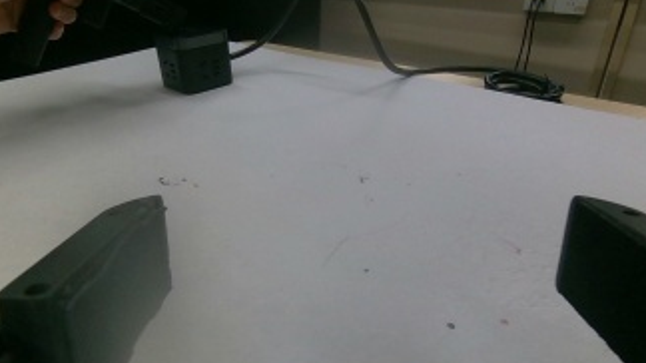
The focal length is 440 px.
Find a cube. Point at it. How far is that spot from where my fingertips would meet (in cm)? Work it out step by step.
Where the fingertips would meet: pixel (356, 210), depth ≈ 11.2 cm
Cube: pixel (192, 58), depth ≈ 42.8 cm
Forward = object depth - fingertip depth = 42.8 - 11.2 = 31.6 cm
Right of the fingertips ≈ -13.7 cm
Down from the fingertips ≈ -13.1 cm
Total distance = √(forward² + right² + down²) = √(31.6² + (-13.7)² + (-13.1)²) = 36.8 cm
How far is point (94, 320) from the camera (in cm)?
6.3
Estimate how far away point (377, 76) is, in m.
0.47
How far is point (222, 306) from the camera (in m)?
0.19
